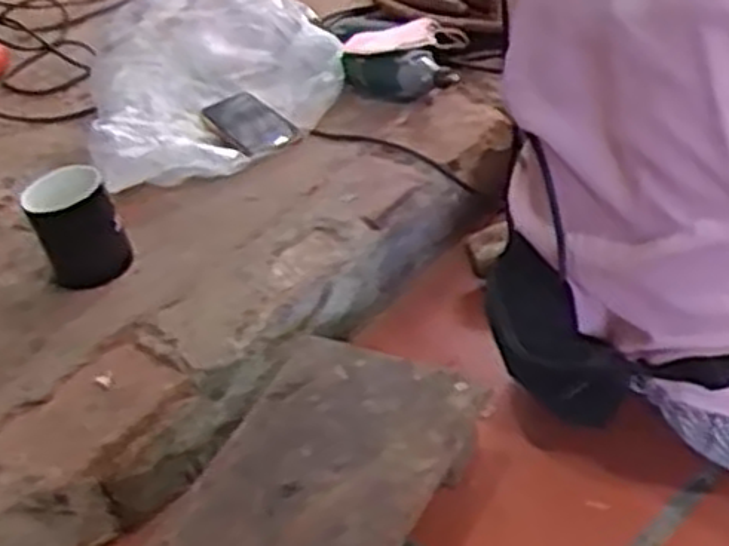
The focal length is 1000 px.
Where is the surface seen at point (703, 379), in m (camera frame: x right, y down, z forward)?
(0.236, 0.074, 0.697)

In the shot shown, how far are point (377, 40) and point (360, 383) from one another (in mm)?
545

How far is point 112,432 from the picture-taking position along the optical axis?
2.777 ft

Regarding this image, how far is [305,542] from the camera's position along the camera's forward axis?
2.386 feet

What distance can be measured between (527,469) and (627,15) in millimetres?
417

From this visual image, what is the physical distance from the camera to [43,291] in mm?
1024

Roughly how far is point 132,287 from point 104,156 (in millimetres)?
201

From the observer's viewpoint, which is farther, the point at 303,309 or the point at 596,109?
the point at 303,309

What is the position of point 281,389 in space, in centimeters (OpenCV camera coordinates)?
(-7.0, 9.8, 84.7)

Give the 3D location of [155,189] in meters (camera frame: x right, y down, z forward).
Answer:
(-0.237, -0.095, 1.135)

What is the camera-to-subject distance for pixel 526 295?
0.82 m

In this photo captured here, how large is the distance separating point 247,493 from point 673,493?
34.1cm

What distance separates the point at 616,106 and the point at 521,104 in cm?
11.6

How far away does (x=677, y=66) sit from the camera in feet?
1.87

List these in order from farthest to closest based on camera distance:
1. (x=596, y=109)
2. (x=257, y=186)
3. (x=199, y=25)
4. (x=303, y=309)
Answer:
(x=199, y=25) → (x=257, y=186) → (x=303, y=309) → (x=596, y=109)

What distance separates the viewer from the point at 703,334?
0.67 metres

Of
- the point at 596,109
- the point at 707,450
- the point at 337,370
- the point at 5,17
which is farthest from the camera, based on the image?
the point at 5,17

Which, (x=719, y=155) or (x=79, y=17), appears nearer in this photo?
(x=719, y=155)

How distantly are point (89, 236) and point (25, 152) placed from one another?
0.37 m

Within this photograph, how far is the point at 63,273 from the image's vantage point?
1.03 metres

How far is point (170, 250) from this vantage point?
3.384 ft

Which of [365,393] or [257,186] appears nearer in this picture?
[365,393]

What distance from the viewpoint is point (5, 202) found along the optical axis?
1.20m
